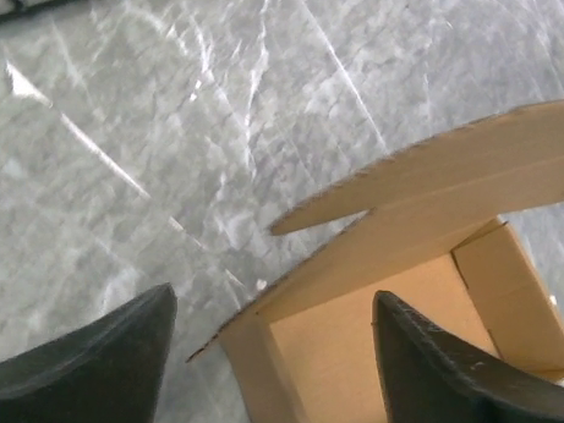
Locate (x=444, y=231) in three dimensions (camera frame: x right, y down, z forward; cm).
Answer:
(7.9, 1.0, 23.1)

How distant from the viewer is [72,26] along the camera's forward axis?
0.915ft

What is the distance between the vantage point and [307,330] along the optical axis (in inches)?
10.26

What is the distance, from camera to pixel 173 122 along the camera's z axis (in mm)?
281

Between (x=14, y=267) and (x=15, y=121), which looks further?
(x=15, y=121)

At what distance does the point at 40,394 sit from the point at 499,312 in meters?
0.298

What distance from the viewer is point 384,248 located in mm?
202

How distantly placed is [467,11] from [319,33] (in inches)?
7.77

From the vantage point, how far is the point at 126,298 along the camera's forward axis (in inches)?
9.08

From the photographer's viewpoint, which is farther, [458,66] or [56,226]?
[458,66]

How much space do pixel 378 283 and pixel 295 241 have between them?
0.194ft

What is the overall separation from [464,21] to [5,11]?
1.275ft

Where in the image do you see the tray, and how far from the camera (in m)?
[339, 345], 0.266 m

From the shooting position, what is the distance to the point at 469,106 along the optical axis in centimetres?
41.4

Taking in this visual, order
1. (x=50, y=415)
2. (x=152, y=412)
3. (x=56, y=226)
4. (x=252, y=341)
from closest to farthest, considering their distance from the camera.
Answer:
(x=50, y=415) < (x=152, y=412) < (x=252, y=341) < (x=56, y=226)

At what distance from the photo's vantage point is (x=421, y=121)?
37.8 cm

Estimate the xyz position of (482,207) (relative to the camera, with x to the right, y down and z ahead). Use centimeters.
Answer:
(8.8, -0.2, 20.8)

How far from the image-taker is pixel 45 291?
0.217 m
